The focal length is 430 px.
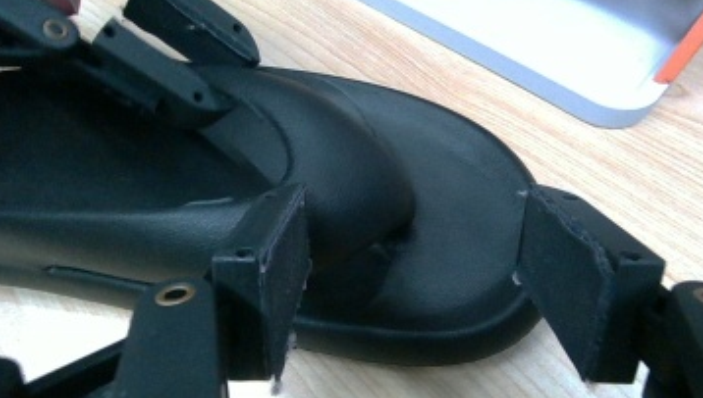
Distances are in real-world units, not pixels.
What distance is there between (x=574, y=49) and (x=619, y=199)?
0.081 metres

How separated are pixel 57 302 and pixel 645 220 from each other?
227 millimetres

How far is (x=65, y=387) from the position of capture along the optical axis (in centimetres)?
6.2

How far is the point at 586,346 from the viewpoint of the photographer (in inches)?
2.94

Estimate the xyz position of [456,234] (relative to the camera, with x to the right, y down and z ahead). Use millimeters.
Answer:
(34, 12, 138)

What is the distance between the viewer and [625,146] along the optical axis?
0.182 metres

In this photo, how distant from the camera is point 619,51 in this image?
0.200 metres

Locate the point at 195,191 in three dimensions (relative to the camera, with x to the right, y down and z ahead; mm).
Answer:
(-39, -2, 108)

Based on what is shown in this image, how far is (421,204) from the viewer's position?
14.7 cm

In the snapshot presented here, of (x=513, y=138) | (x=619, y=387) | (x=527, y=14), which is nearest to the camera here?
(x=619, y=387)

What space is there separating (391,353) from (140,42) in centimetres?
10.5

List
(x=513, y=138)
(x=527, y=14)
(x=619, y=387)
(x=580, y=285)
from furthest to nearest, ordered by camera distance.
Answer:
(x=527, y=14) → (x=513, y=138) → (x=619, y=387) → (x=580, y=285)

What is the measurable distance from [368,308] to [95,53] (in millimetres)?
93

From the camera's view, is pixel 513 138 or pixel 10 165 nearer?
pixel 10 165

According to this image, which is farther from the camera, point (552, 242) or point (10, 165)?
point (10, 165)

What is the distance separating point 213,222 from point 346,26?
174 millimetres

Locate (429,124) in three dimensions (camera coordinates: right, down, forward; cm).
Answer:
(3.1, -2.9, 16.6)

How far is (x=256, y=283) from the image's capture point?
0.226ft

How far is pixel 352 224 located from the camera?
0.362 ft

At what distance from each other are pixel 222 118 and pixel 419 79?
12.4 centimetres

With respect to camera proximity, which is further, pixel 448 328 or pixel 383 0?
pixel 383 0

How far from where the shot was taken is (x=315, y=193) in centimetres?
10.6

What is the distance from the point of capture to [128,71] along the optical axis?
0.101m
